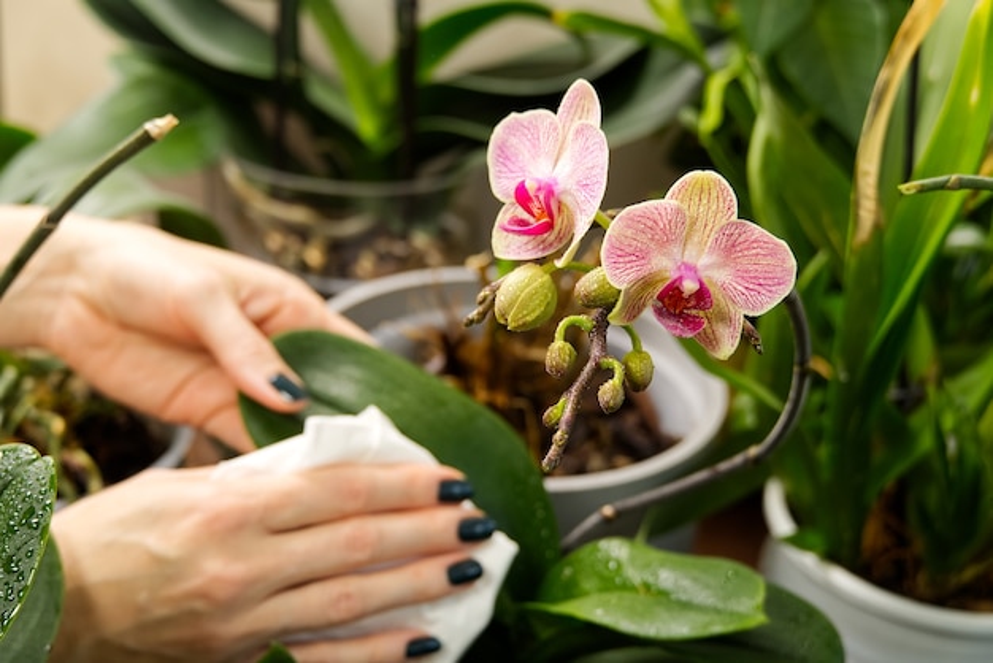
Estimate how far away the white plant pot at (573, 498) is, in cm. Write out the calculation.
Endpoints: (400, 272), (687, 549)
Actual span ≈ 25.7 cm
Span in the image = √((687 − 400)² + (549 − 272)²) = 399 px
Focal length ≈ 1120 px
Distance = focal length × actual span ÷ span in the image = 1120 × 25.7 ÷ 399 = 72.1 cm
